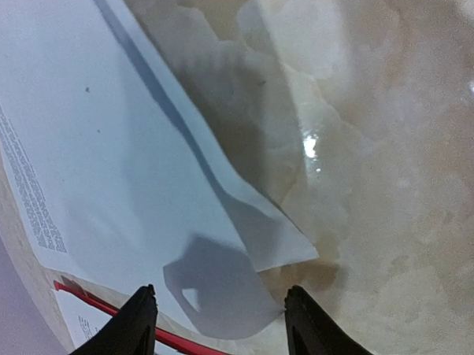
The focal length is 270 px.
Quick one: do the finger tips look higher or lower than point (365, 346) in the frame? higher
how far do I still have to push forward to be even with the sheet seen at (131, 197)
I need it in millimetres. around 51 mm
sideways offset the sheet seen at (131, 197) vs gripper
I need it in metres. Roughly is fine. left: 0.05 m
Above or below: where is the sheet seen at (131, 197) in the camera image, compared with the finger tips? above
